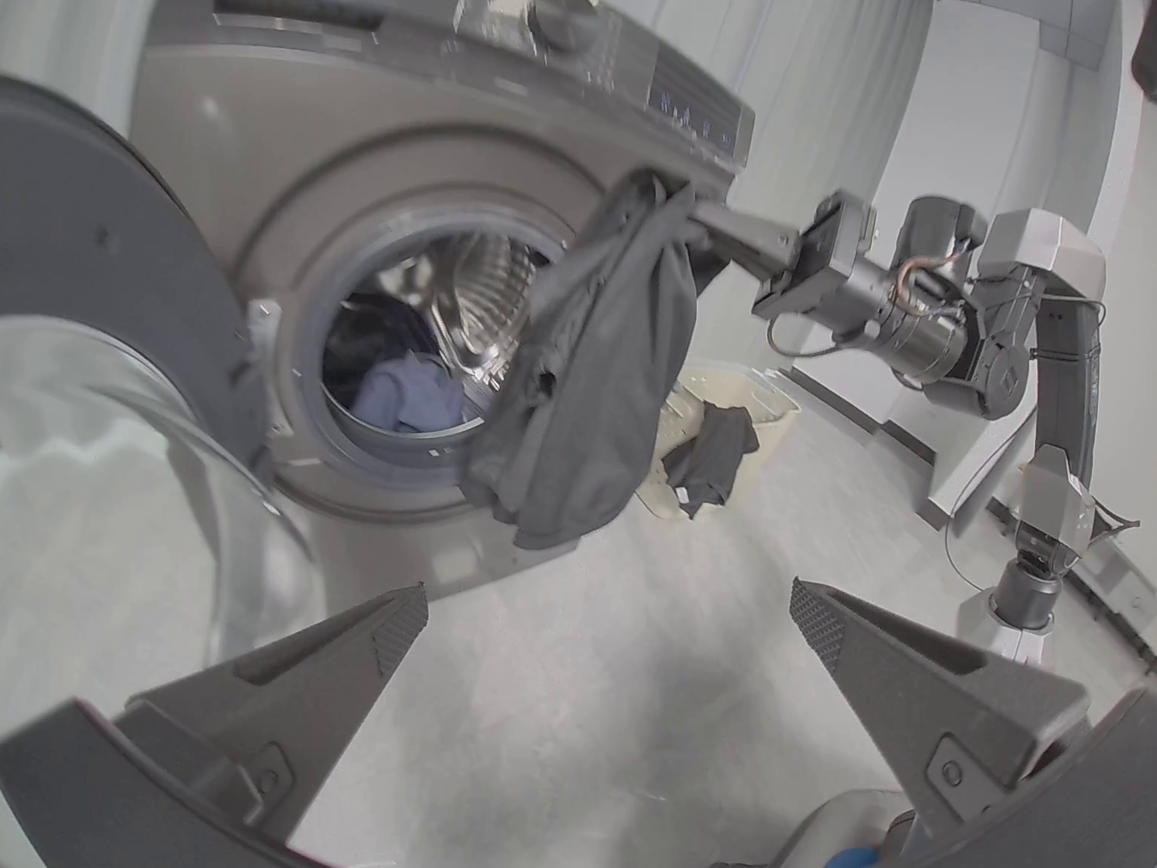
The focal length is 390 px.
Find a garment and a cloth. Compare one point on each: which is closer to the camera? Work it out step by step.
Garment: at (559, 456), depth: about 25.4 cm
Cloth: at (703, 465), depth: about 80.4 cm
Comparison: 25.4 < 80.4
Answer: garment
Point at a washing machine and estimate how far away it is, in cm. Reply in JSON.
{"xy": [384, 109], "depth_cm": 21.6}
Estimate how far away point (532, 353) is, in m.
0.240
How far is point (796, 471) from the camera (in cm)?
143.6
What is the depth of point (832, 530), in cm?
115.3
